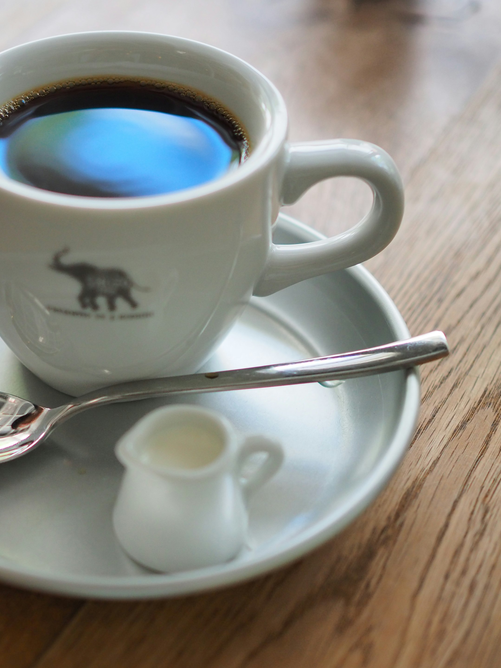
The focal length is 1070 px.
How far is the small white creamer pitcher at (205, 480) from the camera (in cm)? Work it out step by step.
Endpoints: (115, 455), (283, 455)
Real span: about 3.7 cm
Span in pixels = 283 - 115 = 168 px
Depth = focal length * real span / span in pixels = 1070 * 3.7 / 168 = 23.6 cm
